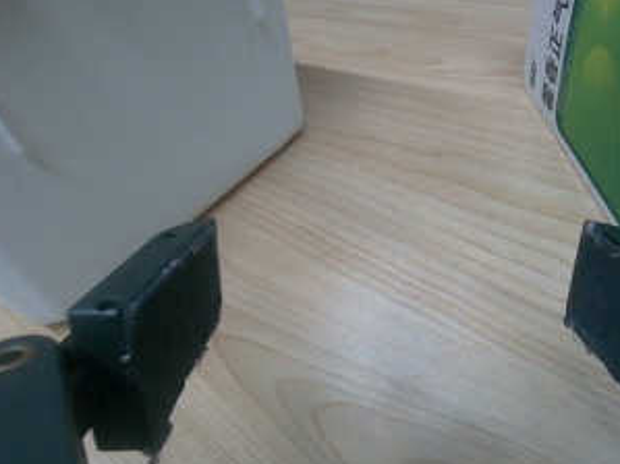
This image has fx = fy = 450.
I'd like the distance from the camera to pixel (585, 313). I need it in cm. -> ~9 centimetres
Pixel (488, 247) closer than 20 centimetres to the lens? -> Yep
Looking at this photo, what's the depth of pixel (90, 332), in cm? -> ~7 centimetres
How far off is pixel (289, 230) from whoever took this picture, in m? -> ~0.19 metres
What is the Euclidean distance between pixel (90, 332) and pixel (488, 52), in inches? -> ~11 inches
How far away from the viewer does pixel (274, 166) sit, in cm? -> ~23 centimetres
